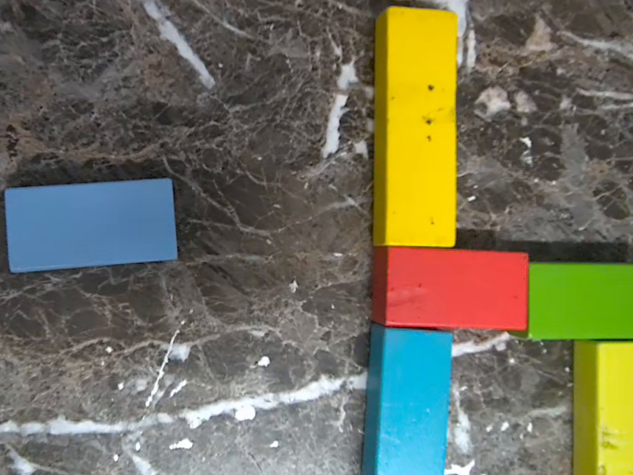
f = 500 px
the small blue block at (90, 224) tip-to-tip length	6.0cm
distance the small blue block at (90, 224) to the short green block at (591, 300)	20.3cm
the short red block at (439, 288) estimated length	6.3cm
